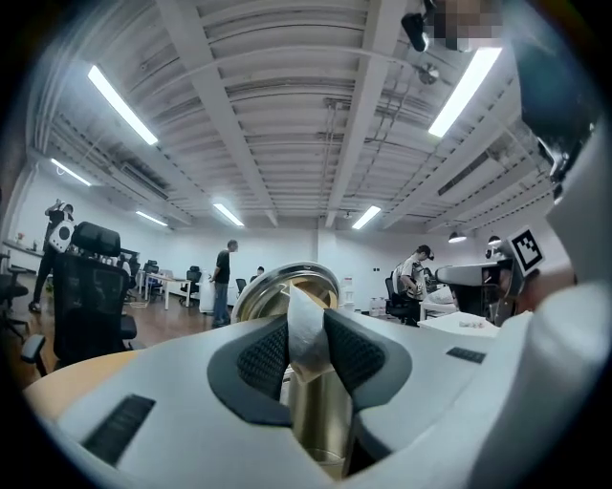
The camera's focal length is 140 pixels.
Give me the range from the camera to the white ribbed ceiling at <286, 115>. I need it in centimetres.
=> The depth is 140 centimetres.
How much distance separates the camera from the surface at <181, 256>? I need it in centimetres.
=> I'd say 371 centimetres.
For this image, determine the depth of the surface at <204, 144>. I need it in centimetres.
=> About 167 centimetres from the camera.
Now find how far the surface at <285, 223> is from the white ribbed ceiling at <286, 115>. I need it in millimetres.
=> It comes to 3003 millimetres.
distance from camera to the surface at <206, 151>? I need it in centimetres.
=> 180 centimetres from the camera.
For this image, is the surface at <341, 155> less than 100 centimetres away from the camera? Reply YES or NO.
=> NO
